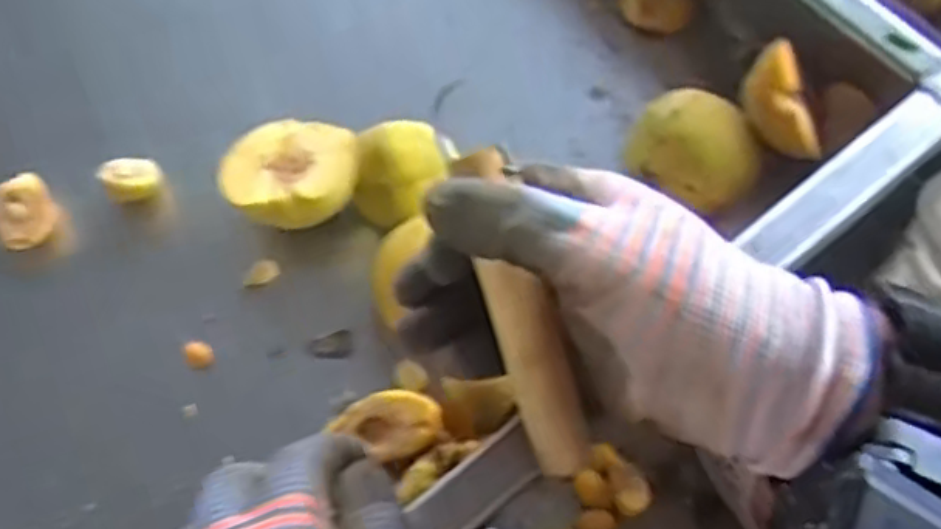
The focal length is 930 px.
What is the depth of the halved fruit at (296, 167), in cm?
44.4
